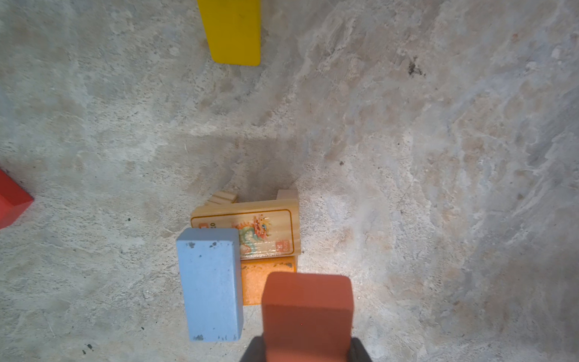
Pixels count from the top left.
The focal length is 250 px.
between the printed tan block located at (264, 230) and the red-orange block located at (307, 316) which is further from camera
printed tan block
between the yellow block located at (229, 17) and the spot at (167, 127) which is further from camera
spot at (167, 127)
between the blue block located at (211, 284) and the spot at (251, 126) which is further from camera
spot at (251, 126)
between the spot at (411, 313) and the spot at (271, 294) which is further from camera
spot at (411, 313)
between the spot at (456, 46) and the spot at (447, 249) which is further from camera
spot at (447, 249)
the spot at (497, 312) further than 100 millimeters from cam
(Y/N)
Y
Give an estimate of the distance between the yellow block located at (229, 17) and the printed tan block located at (264, 230). I need it in millimeters.
107
